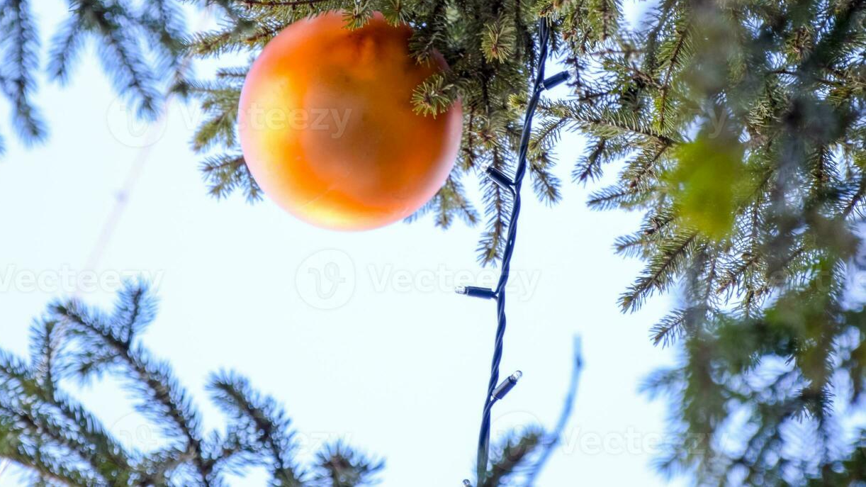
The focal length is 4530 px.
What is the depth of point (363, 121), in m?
3.424
